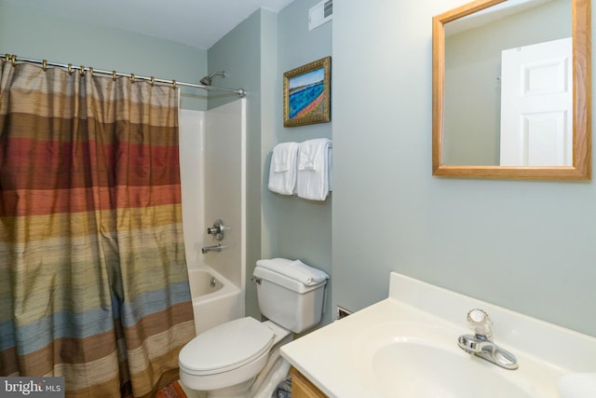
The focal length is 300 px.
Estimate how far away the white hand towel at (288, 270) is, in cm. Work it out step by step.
Opposite edges: (260, 260), (320, 282)
Actual size ≈ 35.7 cm
Size in pixels = √((320 − 260)² + (282 − 260)²) = 64 px
Depth = focal length × actual size / size in pixels = 300 × 35.7 / 64 = 167.3 cm
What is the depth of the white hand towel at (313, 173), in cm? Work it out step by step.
Opposite edges: (315, 138), (312, 200)
Actual size ≈ 31.1 cm
Size in pixels = √((315 − 312)² + (200 − 138)²) = 62 px
Depth = focal length × actual size / size in pixels = 300 × 31.1 / 62 = 150.5 cm
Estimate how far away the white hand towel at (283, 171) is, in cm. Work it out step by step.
Opposite edges: (286, 142), (281, 195)
Actual size ≈ 30.4 cm
Size in pixels = √((286 − 281)² + (195 − 142)²) = 53 px
Depth = focal length × actual size / size in pixels = 300 × 30.4 / 53 = 172.1 cm
